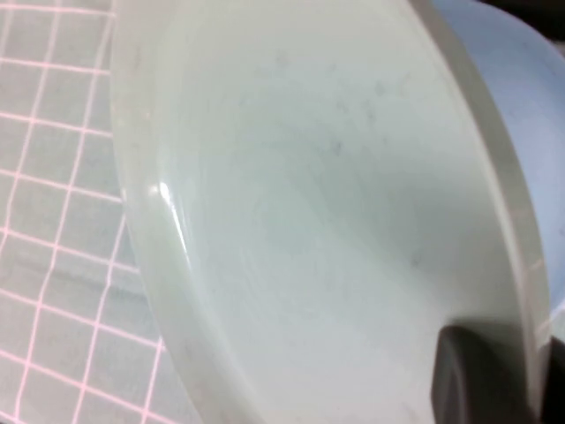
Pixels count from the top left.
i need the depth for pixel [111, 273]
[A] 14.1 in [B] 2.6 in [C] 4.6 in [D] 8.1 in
A
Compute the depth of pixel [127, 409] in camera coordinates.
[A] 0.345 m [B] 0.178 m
A
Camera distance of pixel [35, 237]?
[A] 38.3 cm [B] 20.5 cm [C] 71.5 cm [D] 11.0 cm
A
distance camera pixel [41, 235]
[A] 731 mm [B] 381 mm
B
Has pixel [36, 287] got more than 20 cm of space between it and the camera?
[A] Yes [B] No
A
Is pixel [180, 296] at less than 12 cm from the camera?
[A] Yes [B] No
B
